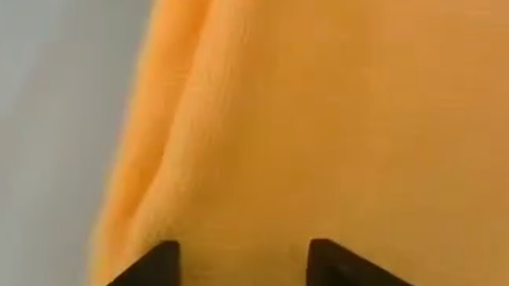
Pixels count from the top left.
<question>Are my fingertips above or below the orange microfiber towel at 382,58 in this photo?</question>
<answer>Below</answer>
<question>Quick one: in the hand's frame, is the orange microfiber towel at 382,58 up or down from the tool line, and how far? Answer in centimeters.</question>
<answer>Up: 4.0 cm</answer>
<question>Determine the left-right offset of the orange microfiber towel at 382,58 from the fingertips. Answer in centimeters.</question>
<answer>Right: 3.8 cm</answer>
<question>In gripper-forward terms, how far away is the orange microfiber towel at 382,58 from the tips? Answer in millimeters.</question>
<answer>About 37 mm</answer>
